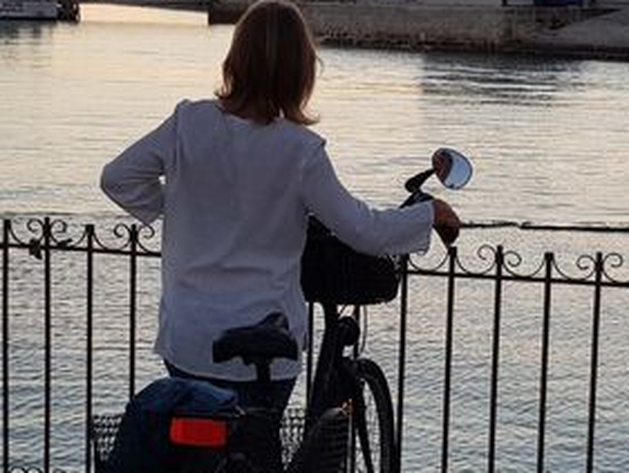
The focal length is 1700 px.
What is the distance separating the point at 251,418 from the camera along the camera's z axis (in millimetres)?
3790

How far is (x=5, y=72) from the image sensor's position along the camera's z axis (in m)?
60.2

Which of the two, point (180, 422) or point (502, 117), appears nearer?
point (180, 422)

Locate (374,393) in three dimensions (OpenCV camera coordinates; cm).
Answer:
(17, 44, 481)

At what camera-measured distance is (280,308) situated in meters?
4.21

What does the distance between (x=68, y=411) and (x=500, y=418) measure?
306cm

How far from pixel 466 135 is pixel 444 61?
38220mm

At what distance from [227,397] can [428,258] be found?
49.4ft

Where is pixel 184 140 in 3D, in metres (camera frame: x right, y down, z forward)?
(-0.32, -0.24, 4.19)

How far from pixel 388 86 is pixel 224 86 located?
2093 inches

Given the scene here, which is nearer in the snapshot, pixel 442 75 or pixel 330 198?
pixel 330 198

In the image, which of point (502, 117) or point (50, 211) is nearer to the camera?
point (50, 211)

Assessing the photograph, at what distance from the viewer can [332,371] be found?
4.51m

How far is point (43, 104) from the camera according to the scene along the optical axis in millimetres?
45508

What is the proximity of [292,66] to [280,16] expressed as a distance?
12cm

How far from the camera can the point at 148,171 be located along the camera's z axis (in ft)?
14.1

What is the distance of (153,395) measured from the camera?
12.3 feet

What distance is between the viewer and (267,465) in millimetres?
3897

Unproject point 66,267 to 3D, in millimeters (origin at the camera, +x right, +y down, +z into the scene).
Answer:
(-2661, 336, 18197)

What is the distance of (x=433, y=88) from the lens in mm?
55852

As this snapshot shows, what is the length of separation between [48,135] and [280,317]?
3258cm

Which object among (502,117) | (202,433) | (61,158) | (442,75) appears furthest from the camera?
(442,75)

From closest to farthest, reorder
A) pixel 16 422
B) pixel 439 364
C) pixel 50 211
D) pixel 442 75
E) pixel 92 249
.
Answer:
pixel 92 249 → pixel 16 422 → pixel 439 364 → pixel 50 211 → pixel 442 75
